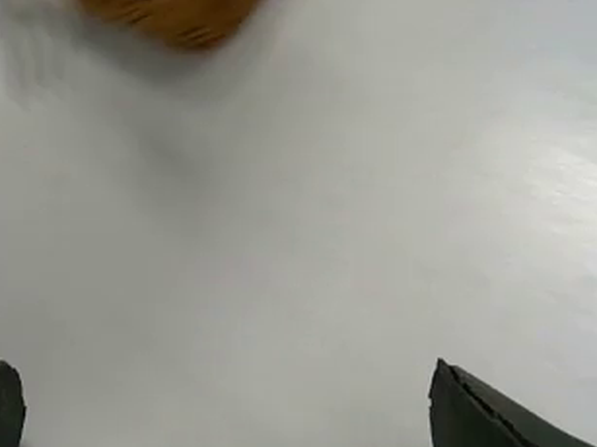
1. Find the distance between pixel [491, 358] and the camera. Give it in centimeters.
32.3
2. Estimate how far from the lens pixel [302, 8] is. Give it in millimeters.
393
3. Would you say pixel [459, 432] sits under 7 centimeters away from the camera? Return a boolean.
false
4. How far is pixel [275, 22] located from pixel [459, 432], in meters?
0.305
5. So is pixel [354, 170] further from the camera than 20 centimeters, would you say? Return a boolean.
true
